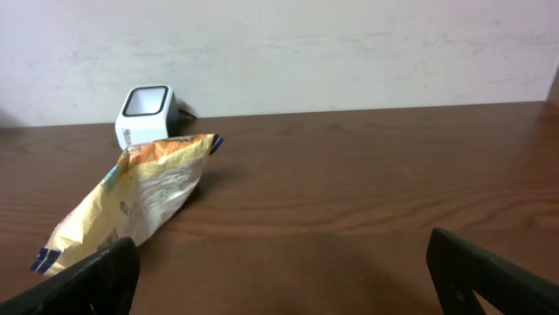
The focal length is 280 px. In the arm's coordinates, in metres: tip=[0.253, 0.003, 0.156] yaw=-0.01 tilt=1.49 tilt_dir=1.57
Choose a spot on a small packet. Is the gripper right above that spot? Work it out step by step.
Small packet: at (142, 192)
Going straight down, the gripper lands: below the picture
Gap right in the picture ≈ -0.153 m
Gap up in the picture ≈ 0.179 m
Picture right, in the arm's axes = (cos(yaw), sin(yaw)) = (cos(-0.01), sin(-0.01)) = (1.000, -0.010)
Picture up, in the arm's axes = (-sin(yaw), cos(yaw)) = (0.010, 1.000)
Move = gap right × picture right + gap up × picture up = -0.153 × (1.000, -0.010) + 0.179 × (0.010, 1.000) = (-0.151, 0.181) m
Target = tip + move = (0.253, 0.003) + (-0.151, 0.181) = (0.102, 0.184) m
Distance to move = √((-0.151)² + 0.181²) = 0.236 m
Lined up (within 0.02 m)? 0.236 ≥ 0.02, so no
